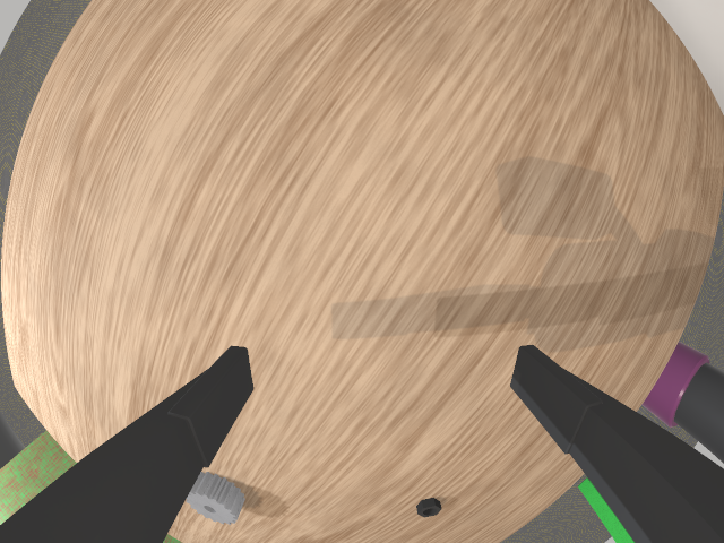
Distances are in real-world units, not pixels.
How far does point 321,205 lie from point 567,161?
133mm

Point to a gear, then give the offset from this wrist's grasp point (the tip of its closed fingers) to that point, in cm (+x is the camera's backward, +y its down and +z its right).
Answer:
(216, 498), offset (-4.6, 12.6, -11.2)

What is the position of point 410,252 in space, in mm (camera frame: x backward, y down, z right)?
(-128, -9, 22)

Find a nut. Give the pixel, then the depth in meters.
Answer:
[429,505], 0.154 meters

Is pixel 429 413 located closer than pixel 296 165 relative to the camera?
No

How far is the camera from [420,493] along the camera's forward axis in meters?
0.159

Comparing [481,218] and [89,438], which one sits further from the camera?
[89,438]

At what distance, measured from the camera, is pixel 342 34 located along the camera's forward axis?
0.108 metres

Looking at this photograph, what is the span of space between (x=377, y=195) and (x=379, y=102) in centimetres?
4.5

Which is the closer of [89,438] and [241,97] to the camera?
[241,97]

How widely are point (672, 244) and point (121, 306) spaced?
0.398m

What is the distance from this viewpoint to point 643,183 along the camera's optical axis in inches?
4.65

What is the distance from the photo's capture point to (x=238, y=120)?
0.116 meters

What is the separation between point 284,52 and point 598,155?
0.184 m

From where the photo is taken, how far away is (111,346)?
0.460 ft

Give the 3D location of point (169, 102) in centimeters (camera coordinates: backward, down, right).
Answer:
(-11.3, -9.4, -10.8)

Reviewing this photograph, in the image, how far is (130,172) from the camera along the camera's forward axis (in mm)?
120

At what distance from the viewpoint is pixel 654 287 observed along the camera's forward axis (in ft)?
0.430

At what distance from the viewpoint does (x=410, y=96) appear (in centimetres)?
11.5
